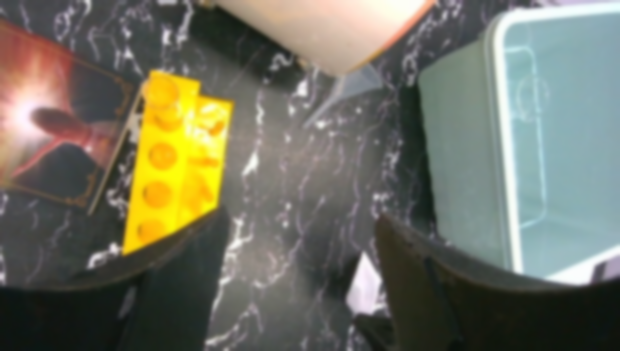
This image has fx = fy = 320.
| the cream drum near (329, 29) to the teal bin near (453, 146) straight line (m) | 0.251 |
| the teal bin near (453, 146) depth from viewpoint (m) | 0.393 |
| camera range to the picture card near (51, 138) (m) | 0.298 |
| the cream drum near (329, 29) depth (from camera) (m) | 0.219 |
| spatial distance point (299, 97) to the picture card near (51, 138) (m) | 0.259 |
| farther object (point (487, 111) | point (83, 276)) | point (487, 111) |
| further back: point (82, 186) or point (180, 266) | point (82, 186) |
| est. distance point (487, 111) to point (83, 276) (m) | 0.358 |
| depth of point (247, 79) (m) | 0.362 |
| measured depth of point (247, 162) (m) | 0.370 |
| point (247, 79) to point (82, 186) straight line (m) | 0.204 |
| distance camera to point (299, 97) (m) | 0.384 |
